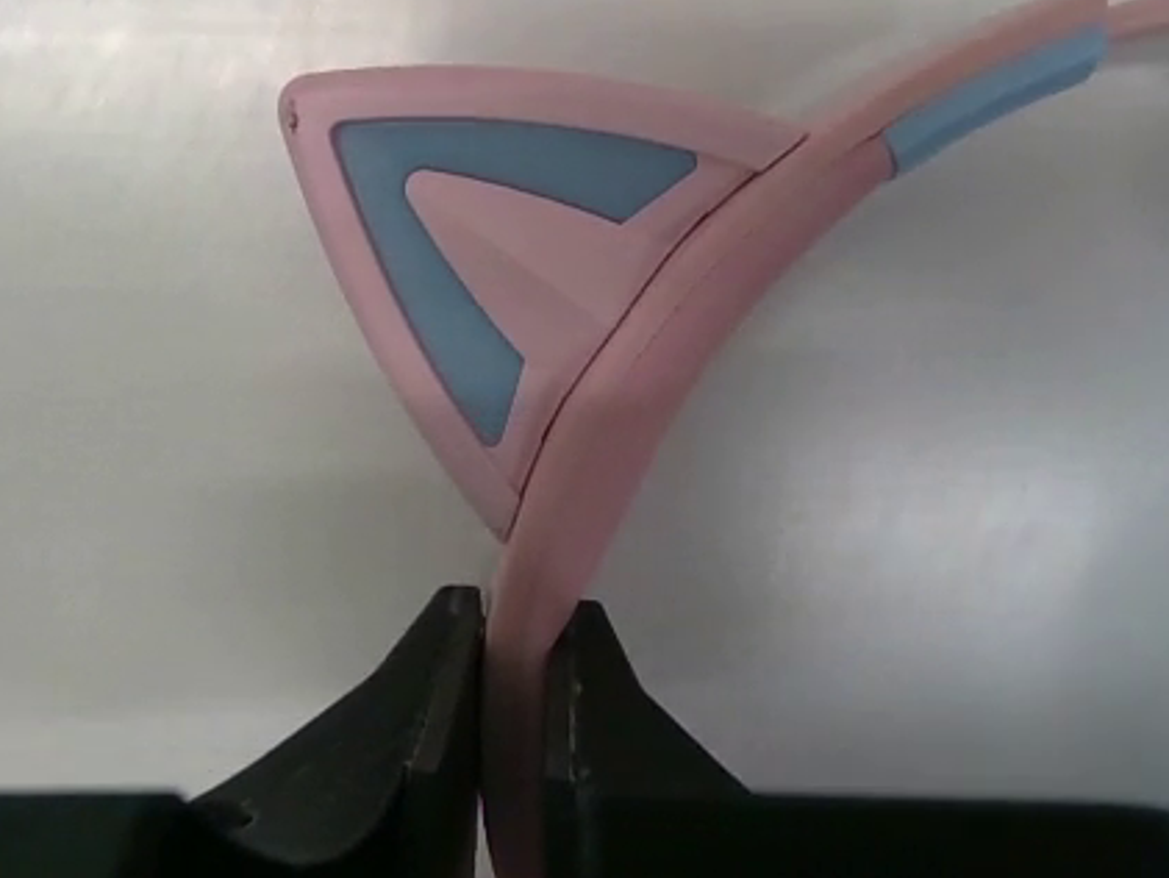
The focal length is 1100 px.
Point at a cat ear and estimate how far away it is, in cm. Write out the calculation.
Pixel: (498, 212)
Endpoints: (309, 77), (625, 313)
Size in the image = sqrt((625 - 309)**2 + (313 - 77)**2) = 394 px
Real size ~ 3.9 cm
Distance = focal length * real size / size in the image = 1100 * 3.9 / 394 = 10.9 cm
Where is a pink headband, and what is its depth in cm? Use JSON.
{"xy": [609, 295], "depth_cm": 11.1}
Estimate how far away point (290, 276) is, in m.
0.15
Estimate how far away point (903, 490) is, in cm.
16.3
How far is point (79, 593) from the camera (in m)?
0.16
